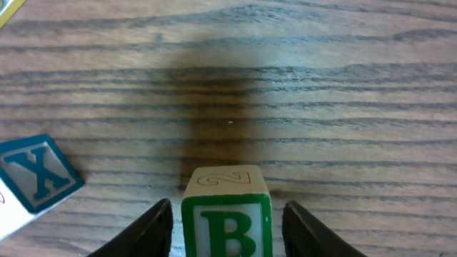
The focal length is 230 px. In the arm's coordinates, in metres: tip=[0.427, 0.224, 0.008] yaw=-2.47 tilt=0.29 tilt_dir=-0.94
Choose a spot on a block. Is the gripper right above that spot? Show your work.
Block: at (226, 206)
Where the gripper would land: (225, 212)
Error right in the image: about -0.001 m
Error up in the image: about 0.012 m
Image right, in the arm's axes = (cos(yaw), sin(yaw)) = (cos(-2.47), sin(-2.47)) = (-0.783, -0.622)
Image up, in the arm's axes = (-sin(yaw), cos(yaw)) = (0.622, -0.783)
Move = error right * image right + error up * image up = -0.001 * (-0.783, -0.622) + 0.012 * (0.622, -0.783) = (0.008, -0.009) m
New position = tip + move = (0.427, 0.224) + (0.008, -0.009) = (0.435, 0.215) m
Length of the move = sqrt(0.008^2 + (-0.009)^2) = 0.012 m
Lined up (within 0.02 m)? 0.012 < 0.02, so yes
